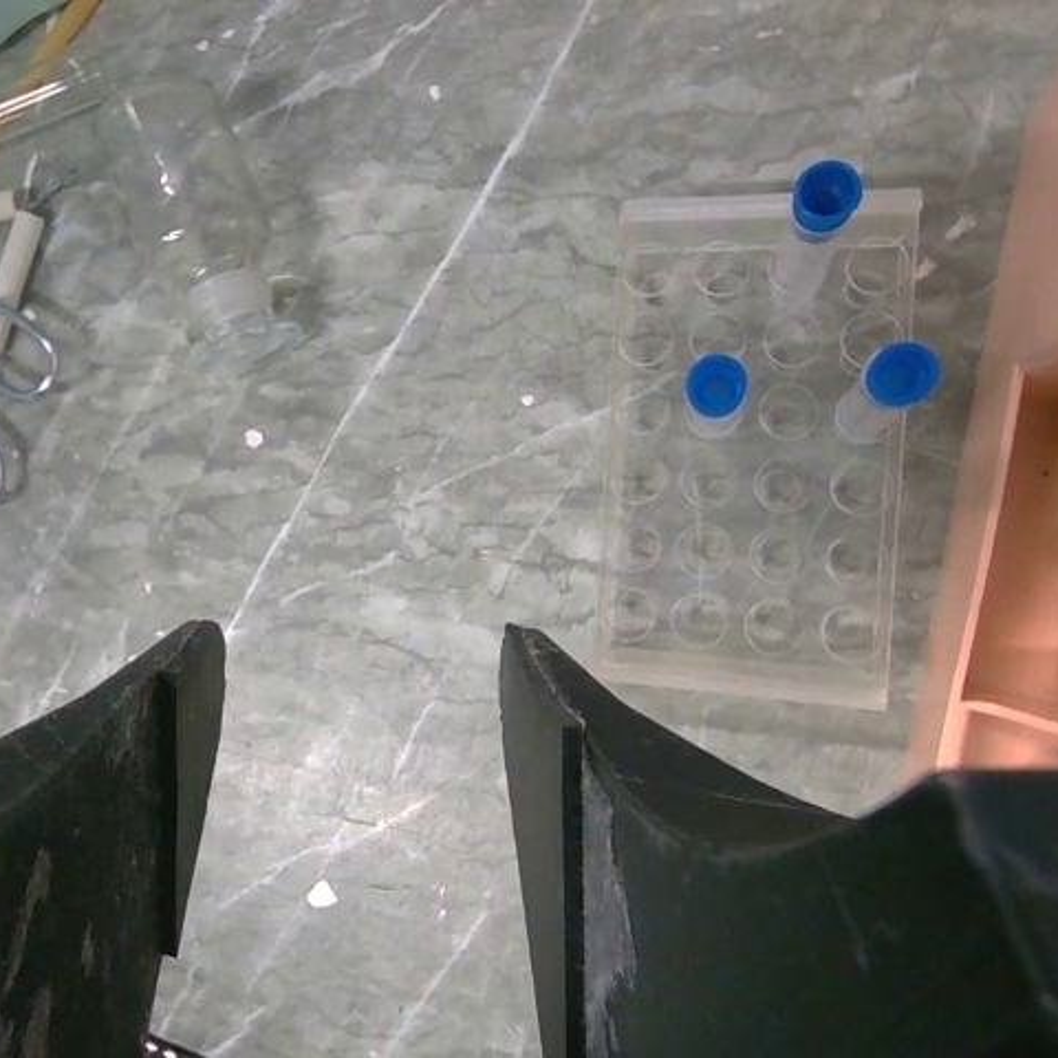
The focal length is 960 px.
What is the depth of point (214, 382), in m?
0.344
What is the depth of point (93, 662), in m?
0.360
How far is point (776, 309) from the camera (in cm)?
27.9
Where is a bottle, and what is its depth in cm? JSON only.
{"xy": [184, 177], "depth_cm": 34.1}
